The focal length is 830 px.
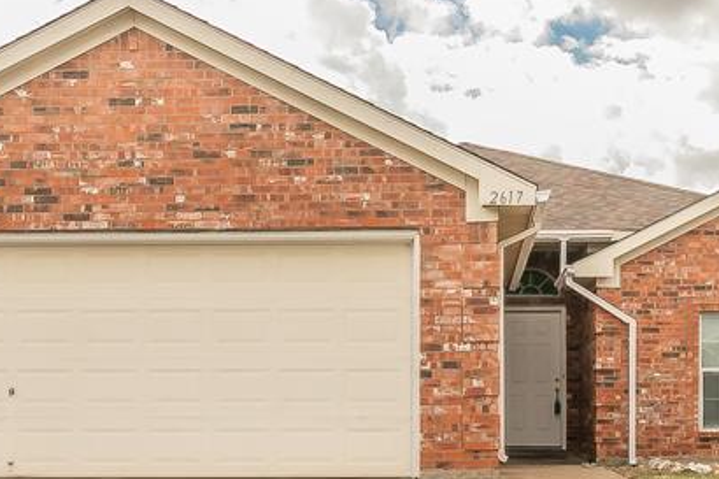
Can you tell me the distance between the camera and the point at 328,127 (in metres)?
8.81

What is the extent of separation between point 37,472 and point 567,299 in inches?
336

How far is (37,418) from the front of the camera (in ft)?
27.8

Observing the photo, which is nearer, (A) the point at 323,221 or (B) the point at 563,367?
(A) the point at 323,221

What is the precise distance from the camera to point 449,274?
27.9 feet

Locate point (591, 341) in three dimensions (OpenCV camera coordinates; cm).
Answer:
(341, 152, 1196)

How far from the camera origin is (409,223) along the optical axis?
8.60m

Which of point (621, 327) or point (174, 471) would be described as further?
point (621, 327)

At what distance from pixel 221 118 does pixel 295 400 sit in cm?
306

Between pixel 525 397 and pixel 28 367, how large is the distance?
8.06m

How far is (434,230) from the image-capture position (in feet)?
28.2

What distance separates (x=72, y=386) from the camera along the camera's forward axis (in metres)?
8.50

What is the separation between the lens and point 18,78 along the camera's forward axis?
8924 mm

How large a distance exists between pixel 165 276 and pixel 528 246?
212 inches

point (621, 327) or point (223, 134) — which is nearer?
point (223, 134)

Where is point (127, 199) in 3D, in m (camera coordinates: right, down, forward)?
(-2.41, -0.38, 8.69)

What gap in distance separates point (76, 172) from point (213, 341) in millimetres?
2255

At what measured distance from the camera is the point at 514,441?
13.4 metres

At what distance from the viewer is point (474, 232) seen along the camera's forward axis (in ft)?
28.2

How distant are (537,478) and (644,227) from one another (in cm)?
534

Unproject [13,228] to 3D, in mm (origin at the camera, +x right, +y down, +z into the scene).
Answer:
(-3588, -77, 8662)
